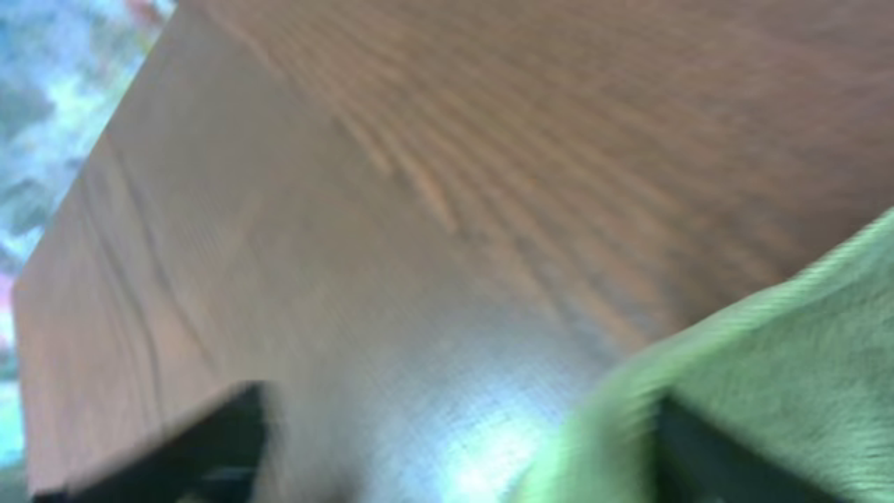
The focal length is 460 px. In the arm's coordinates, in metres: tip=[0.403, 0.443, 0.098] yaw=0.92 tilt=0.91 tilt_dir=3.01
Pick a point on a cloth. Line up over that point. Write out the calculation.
Cloth: at (780, 368)
Spot straight below the gripper: (580, 411)
Gap right in the image: about 0.065 m
Gap up in the image: about 0.013 m
Image right, in the arm's axes = (cos(yaw), sin(yaw)) = (cos(0.92), sin(0.92)) = (0.606, 0.796)
Image up, in the arm's axes = (-sin(yaw), cos(yaw)) = (-0.796, 0.606)
Move = gap right * image right + gap up * image up = 0.065 * (0.606, 0.796) + 0.013 * (-0.796, 0.606) = (0.029, 0.060) m
Target = tip + move = (0.403, 0.443) + (0.029, 0.060) = (0.432, 0.503) m
Distance to move = sqrt(0.029^2 + 0.060^2) = 0.067 m
Lined up to begin with (within 0.02 m)? 0.067 >= 0.02, so no
